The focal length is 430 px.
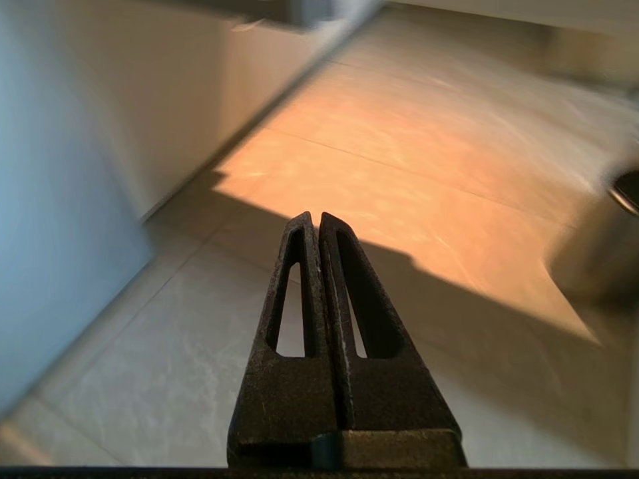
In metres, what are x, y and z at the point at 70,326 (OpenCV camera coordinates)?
(-0.634, 0.222, 1.054)

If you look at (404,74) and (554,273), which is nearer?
(554,273)

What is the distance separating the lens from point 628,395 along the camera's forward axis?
109.5 centimetres

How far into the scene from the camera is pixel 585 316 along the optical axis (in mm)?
1215

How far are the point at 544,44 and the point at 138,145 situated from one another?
1936mm

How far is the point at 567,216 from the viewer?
1433 mm

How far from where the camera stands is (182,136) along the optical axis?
1.292 meters

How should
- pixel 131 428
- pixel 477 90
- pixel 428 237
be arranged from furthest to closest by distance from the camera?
pixel 477 90, pixel 428 237, pixel 131 428

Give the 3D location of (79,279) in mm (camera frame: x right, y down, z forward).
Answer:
(-593, 97, 1026)

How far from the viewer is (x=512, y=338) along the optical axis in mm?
1158

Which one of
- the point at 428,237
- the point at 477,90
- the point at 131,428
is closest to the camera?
the point at 131,428

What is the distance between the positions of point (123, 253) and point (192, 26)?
2.128ft

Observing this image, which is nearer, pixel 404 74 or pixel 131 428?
pixel 131 428

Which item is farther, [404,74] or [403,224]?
[404,74]

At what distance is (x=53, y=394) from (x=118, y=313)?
0.252 m

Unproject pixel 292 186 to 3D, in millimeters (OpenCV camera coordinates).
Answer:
(-96, -184, 1490)

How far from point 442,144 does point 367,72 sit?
0.553 meters

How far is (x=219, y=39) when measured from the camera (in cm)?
127.6

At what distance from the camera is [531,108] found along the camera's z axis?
1.790 metres

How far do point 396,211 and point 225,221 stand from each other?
547 millimetres

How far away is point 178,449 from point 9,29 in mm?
890

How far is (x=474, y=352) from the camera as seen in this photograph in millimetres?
1129

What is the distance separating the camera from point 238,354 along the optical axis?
109.4cm
